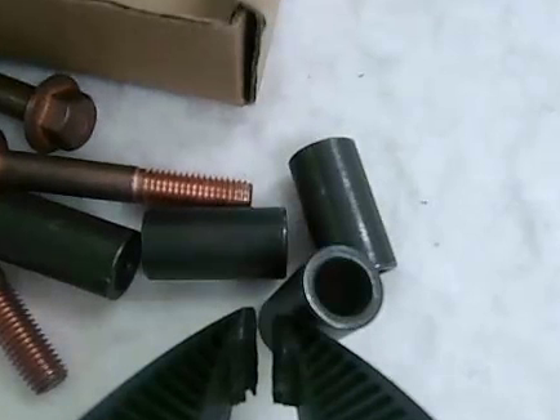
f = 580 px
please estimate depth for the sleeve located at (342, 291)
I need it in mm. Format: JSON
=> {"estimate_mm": 138}
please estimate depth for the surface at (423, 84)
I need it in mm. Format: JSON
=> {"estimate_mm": 170}
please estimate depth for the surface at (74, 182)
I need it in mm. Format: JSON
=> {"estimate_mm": 146}
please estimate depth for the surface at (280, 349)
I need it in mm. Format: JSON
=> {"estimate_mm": 124}
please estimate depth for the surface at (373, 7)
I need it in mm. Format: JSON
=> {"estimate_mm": 174}
